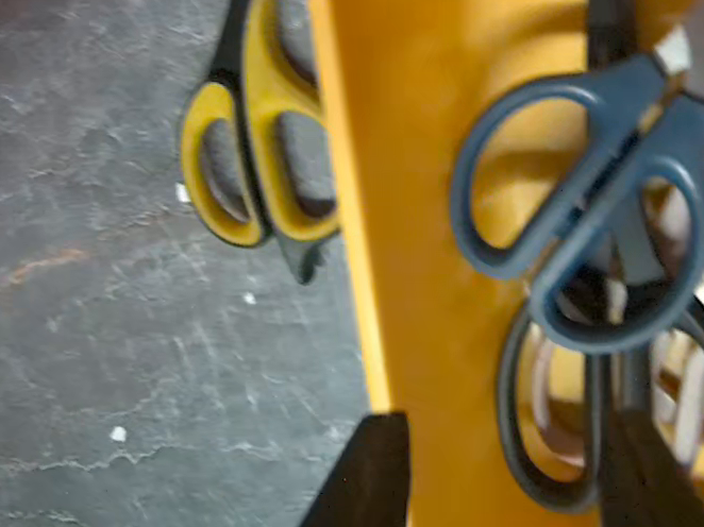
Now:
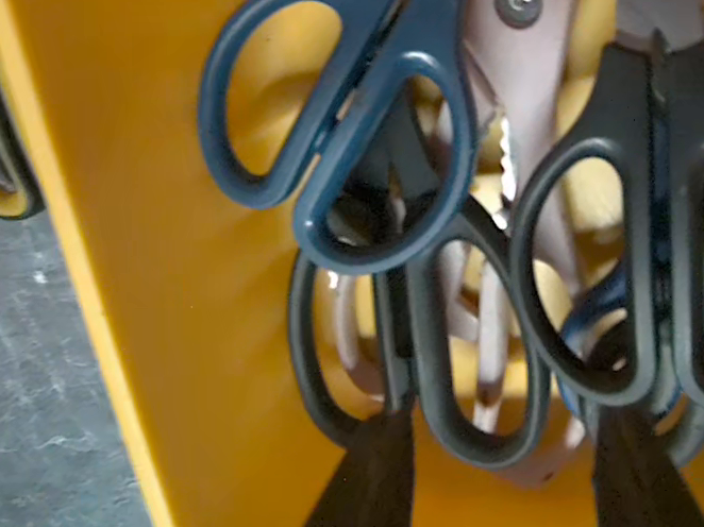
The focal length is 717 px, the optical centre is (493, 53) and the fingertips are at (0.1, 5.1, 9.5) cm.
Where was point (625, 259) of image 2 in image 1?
out of view
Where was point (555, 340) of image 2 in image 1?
out of view
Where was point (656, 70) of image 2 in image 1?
out of view
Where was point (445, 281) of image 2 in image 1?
[650, 362]
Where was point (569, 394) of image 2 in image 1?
out of view
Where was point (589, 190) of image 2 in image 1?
out of view
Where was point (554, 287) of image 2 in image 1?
out of view
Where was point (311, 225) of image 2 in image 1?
[544, 300]
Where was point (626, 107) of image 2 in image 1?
out of view
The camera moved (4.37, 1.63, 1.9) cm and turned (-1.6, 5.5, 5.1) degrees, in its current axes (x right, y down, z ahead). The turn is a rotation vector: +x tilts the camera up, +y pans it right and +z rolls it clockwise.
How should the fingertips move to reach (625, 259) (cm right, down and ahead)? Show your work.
Same point in image 1: out of view, so can't triangulate
Estimated depth ≈ 15.4 cm
Right of the camera ≈ 2.8 cm
Down from the camera ≈ 4.1 cm
From the fingertips = (right, down, depth) − fingertips = (2.8, 4.1, 15.4) − (0.1, 5.1, 9.5) = (2.7, -1.0, 5.9) cm
Between the fingers? no
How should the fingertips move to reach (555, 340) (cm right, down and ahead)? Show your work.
Same point in image 1: out of view, so can't triangulate
Estimated depth ≈ 16.3 cm
Right of the camera ≈ 1.4 cm
Down from the camera ≈ 6.1 cm
From the fingertips = (right, down, depth) − fingertips = (1.4, 6.1, 16.3) − (0.1, 5.1, 9.5) = (1.3, 1.0, 6.8) cm
Between the fingers? no
